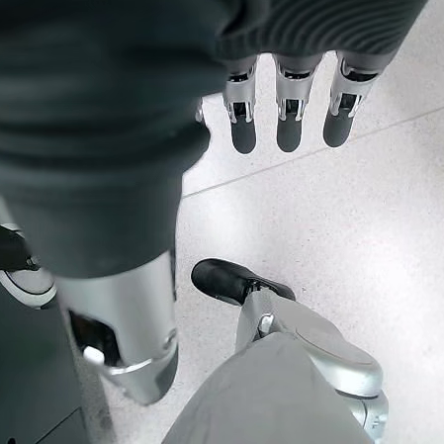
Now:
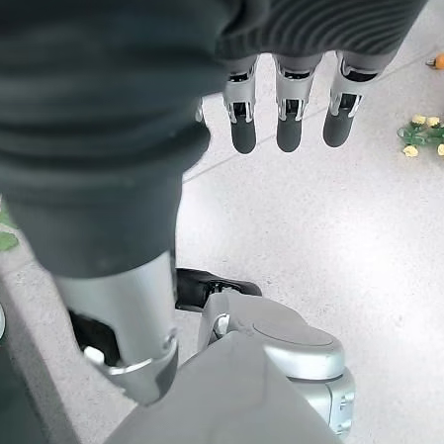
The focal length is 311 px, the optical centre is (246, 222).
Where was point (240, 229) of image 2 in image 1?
[284, 233]
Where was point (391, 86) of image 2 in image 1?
out of view
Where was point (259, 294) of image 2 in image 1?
[293, 299]
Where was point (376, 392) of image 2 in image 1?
[392, 415]
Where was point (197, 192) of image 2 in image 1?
[248, 190]
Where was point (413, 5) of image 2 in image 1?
on the gripper
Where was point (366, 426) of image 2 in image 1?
out of view
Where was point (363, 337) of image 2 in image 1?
[388, 360]
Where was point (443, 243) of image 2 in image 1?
out of view
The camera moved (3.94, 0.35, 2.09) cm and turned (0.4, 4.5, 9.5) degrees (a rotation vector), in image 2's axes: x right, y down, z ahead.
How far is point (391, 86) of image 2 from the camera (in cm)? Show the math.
Match in image 1: out of view, so can't triangulate
Depth by eye ~ 66.9 cm
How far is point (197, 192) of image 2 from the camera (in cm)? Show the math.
Match in image 1: (248, 190)
Lens distortion: small
Corrected for the turn = (248, 190) rotated by (-0.4, -4.5, -9.5) degrees = (219, 194)
Parallax in x = 219 - 197 = 22 px
Pixels from centre = 219 - 246 = -27 px
Depth = (focal length * move right - pixels from centre * move ahead) / parallax = (311 * 3.94 - (-27) * 2.09) / 22 = (1225.34 - (-56.43)) / 22 = 1281.77 / 22 = 58.3 cm
